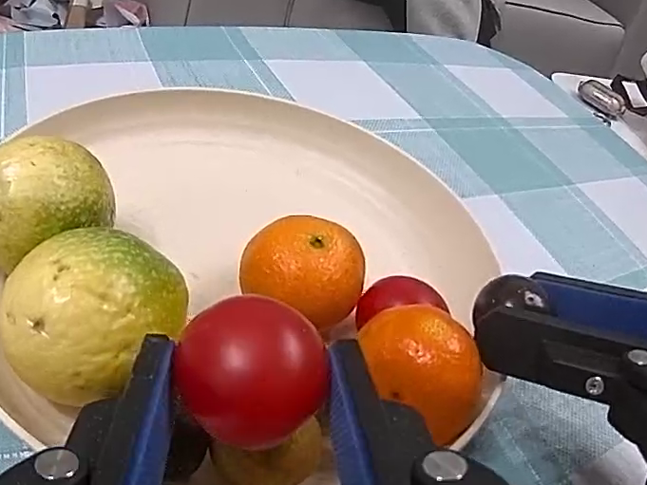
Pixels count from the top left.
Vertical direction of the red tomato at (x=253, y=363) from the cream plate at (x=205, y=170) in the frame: down
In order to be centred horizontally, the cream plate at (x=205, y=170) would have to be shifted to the right.
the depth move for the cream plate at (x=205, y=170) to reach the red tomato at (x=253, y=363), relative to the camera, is closer
